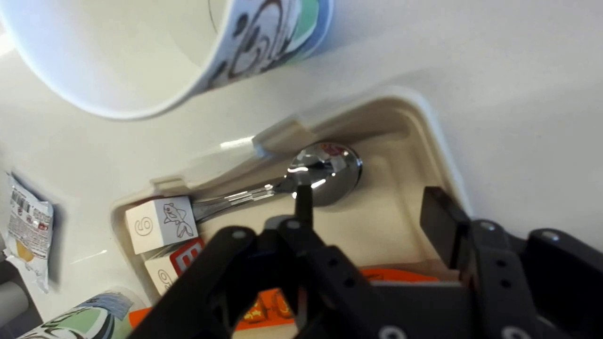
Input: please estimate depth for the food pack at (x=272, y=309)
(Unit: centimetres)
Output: 22.0 cm
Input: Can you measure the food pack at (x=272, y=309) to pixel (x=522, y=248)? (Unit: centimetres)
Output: 15.1 cm
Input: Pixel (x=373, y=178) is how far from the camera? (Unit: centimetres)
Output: 19.2 cm
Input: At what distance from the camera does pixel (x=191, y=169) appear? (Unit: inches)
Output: 9.5 in
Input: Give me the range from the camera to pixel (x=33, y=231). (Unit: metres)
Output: 0.321 m
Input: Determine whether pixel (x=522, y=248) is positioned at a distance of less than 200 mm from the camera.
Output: Yes
